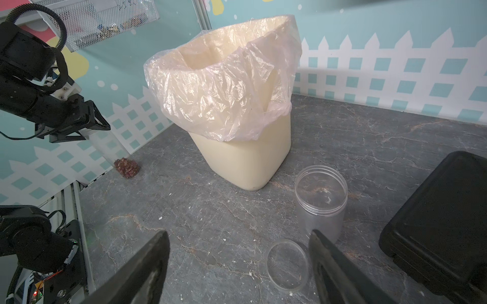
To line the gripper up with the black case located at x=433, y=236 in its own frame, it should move 8.8in right and 3.4in down.
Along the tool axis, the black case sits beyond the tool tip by 2.8in.
